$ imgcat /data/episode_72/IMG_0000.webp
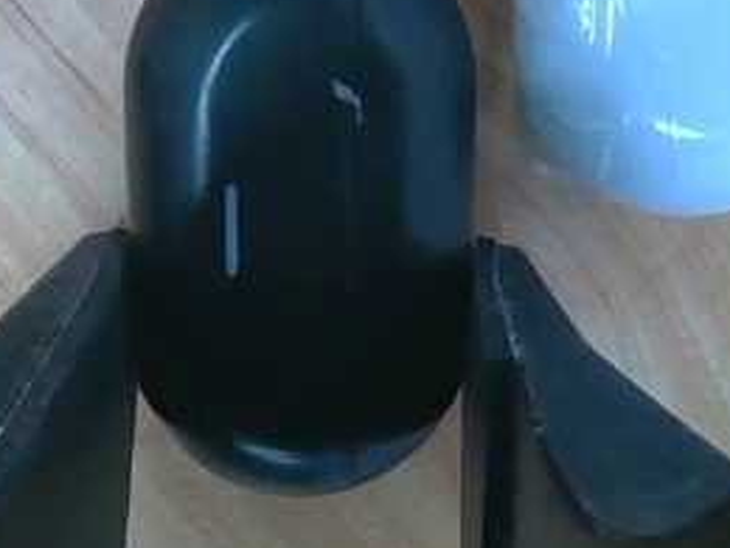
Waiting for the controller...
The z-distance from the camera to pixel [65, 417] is 3.9 inches.
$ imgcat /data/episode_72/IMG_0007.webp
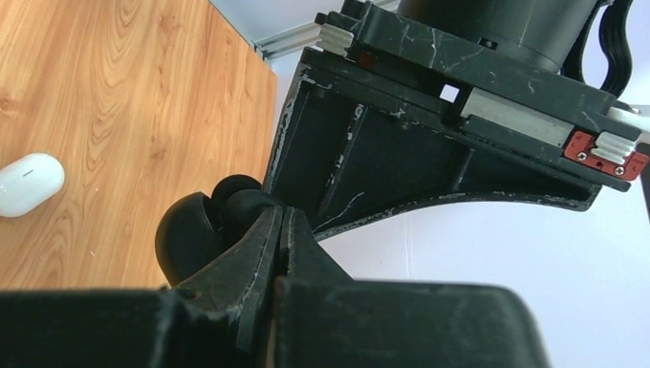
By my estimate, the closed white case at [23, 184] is 12.5 inches from the camera.
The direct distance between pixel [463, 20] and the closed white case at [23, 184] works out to 13.8 inches.
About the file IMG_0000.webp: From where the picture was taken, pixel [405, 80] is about 4.8 inches away.
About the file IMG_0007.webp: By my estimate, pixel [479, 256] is 21.1 inches from the camera.
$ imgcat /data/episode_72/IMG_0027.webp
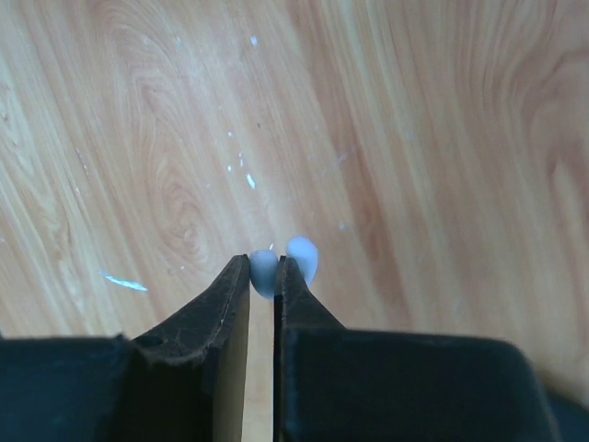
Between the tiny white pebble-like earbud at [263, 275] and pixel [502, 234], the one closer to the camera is the tiny white pebble-like earbud at [263, 275].
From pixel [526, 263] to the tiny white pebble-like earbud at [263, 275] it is 6.0 inches.
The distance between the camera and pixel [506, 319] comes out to 8.4 inches.
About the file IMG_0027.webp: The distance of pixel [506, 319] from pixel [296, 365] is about 8.5 inches.
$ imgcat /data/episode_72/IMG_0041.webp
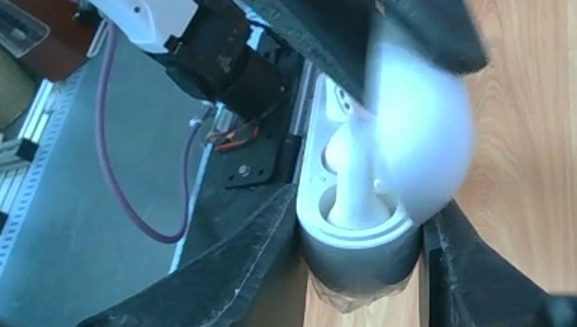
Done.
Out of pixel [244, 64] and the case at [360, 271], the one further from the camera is pixel [244, 64].
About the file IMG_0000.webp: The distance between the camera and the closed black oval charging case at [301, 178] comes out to 4.8 inches.
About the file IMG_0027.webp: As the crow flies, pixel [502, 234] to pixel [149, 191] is 7.5 inches.
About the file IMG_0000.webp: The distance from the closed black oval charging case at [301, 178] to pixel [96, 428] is 1.3 inches.
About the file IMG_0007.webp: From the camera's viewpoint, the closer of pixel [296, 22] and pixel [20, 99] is pixel [20, 99].
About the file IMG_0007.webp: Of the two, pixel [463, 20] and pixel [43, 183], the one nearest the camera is pixel [463, 20].
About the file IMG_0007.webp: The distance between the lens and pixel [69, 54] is 15.5 inches.
